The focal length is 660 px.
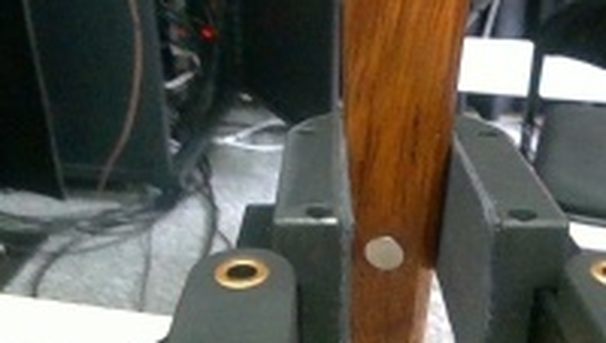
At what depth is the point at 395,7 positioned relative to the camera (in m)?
0.08

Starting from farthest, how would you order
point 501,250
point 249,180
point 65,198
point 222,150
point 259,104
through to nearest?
point 259,104, point 222,150, point 249,180, point 65,198, point 501,250

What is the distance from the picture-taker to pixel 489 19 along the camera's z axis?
6.603 ft

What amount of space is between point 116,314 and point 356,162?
1.663 feet

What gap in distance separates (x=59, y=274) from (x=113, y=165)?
30.4 centimetres

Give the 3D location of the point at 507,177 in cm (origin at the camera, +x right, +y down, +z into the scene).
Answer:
(2.6, 0.1, 8.3)

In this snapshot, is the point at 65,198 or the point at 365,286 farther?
the point at 65,198

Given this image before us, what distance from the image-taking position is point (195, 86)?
6.546 ft

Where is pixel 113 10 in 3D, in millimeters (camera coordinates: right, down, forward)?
(-425, -363, 1483)

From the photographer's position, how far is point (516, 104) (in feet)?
7.39

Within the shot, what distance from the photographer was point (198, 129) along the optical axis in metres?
1.99

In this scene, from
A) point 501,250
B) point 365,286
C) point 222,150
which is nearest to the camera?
point 501,250

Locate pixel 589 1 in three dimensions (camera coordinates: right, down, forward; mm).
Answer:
(390, -231, 870)

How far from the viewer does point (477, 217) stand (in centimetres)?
7.9

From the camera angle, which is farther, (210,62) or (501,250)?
(210,62)

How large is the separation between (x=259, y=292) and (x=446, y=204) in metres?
0.04

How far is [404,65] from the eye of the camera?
84mm

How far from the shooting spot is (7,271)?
5.201 feet

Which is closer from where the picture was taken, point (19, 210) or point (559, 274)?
point (559, 274)

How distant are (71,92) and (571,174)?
1147 mm

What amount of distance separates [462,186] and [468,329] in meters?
0.02

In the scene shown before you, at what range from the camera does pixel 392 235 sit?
9.6 centimetres

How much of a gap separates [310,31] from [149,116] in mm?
571
